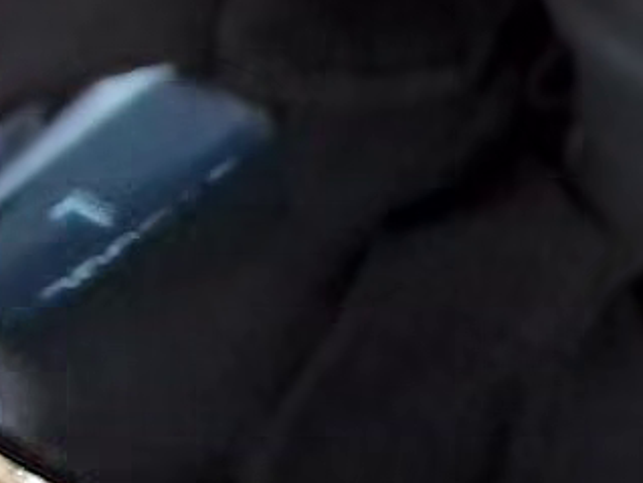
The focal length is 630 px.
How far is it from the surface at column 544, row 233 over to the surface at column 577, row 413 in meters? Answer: 0.026 m
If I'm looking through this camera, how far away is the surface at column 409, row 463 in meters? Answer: 0.085 m
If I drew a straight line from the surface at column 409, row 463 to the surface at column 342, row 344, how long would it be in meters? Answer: 0.017 m
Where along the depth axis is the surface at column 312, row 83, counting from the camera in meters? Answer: 0.084 m
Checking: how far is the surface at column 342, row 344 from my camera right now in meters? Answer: 0.090 m
